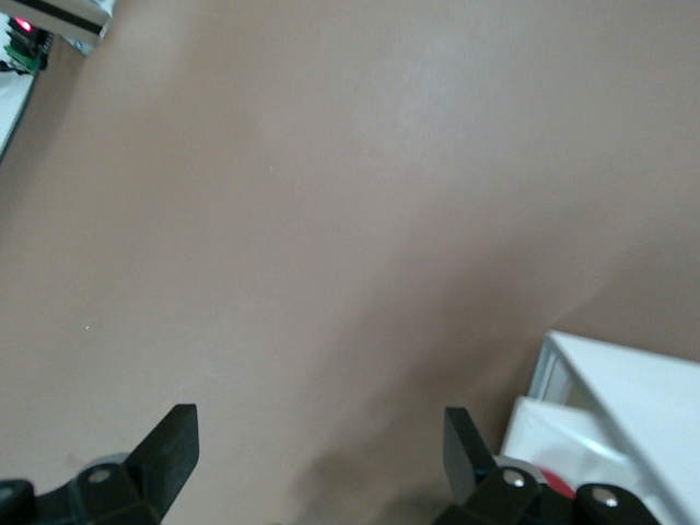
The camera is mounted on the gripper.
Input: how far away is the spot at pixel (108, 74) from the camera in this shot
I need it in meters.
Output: Roughly 0.461m.
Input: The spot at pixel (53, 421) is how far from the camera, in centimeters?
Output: The camera is 58.8cm from the spot at pixel (53, 421).
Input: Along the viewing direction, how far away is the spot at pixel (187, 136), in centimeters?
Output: It's 46.0cm away.
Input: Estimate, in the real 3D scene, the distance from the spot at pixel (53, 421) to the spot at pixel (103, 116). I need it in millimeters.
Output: 428mm or so.
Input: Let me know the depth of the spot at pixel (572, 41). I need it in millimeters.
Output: The camera is 373mm from the spot at pixel (572, 41).
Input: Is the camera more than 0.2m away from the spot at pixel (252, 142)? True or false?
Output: True
